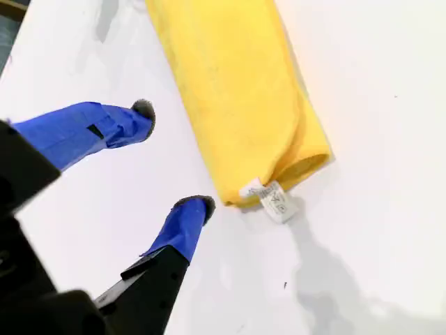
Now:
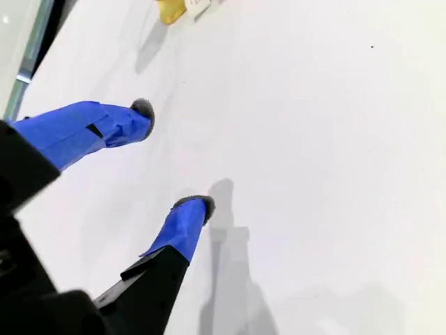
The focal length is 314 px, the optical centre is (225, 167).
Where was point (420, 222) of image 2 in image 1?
out of view
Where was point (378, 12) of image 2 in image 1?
[376, 65]
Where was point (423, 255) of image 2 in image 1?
out of view
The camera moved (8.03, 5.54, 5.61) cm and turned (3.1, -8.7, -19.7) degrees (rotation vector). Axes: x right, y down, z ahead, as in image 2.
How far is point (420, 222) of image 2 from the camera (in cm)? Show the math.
In image 1: out of view, so can't triangulate
Depth: about 11.4 cm
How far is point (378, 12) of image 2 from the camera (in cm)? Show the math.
In image 1: (376, 65)
Lens distortion: small
With the camera's turn undone = (376, 65) rotated by (-3.1, 8.7, 19.7) degrees = (463, 144)
Shift in y = 144 - 12 = 132 px
Pixels from centre = 144 - 167 = -23 px
Depth = (focal length * move down - pixels from centre * move ahead) / shift = (314 * 5.54 - (-23) * 5.61) / 132 = (1739.56 - (-129.03)) / 132 = 1868.59 / 132 = 14.2 cm
